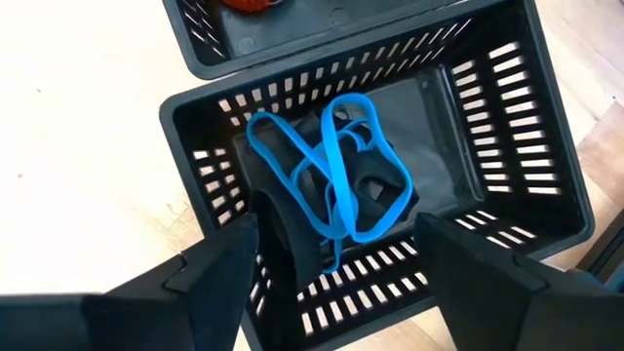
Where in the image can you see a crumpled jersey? I can't see the crumpled jersey here.
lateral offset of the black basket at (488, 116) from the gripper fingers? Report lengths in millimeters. Looks like 82 mm right.
